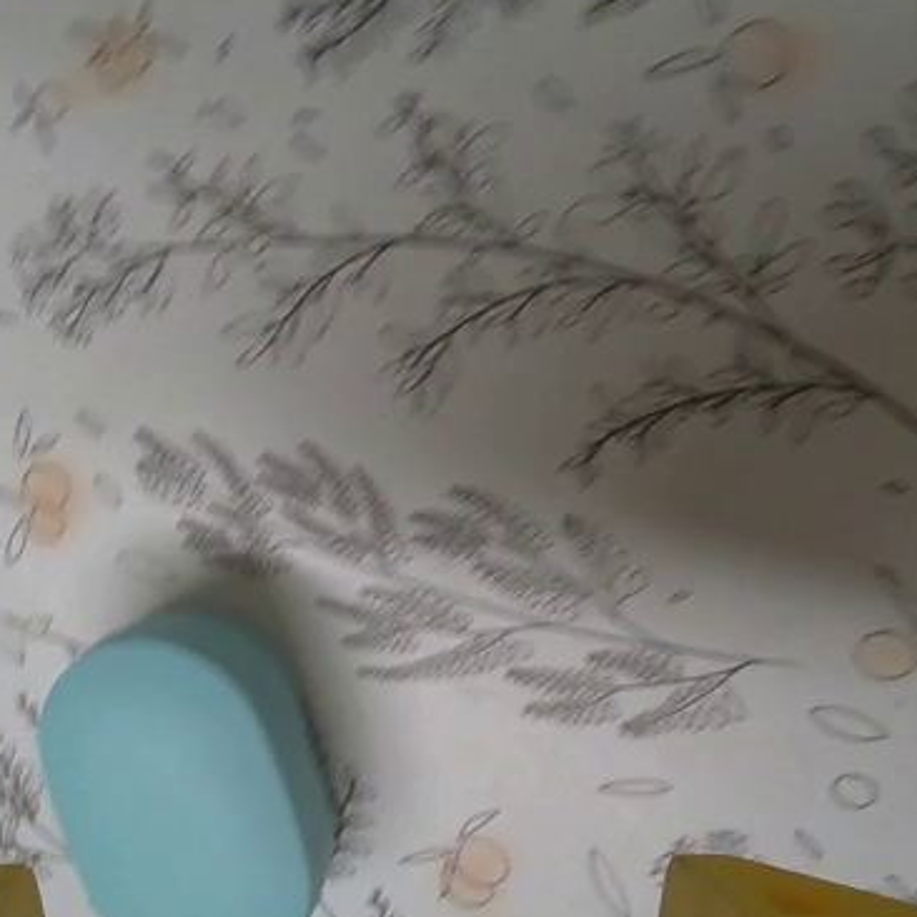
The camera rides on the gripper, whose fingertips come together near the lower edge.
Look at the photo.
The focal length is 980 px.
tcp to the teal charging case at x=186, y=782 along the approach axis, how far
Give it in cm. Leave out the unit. 5.1
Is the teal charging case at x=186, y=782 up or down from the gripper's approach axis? down
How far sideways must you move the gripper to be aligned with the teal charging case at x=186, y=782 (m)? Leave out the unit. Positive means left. 0.024
